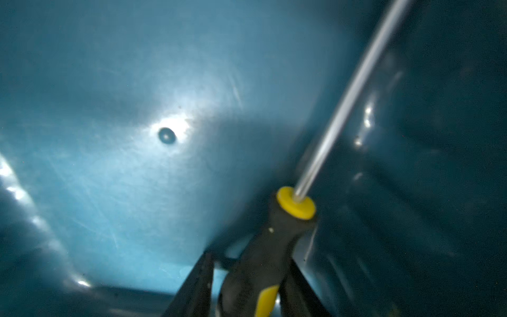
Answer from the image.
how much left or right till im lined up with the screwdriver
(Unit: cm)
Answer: 0.3 centimetres right
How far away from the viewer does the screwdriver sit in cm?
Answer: 7.2 centimetres
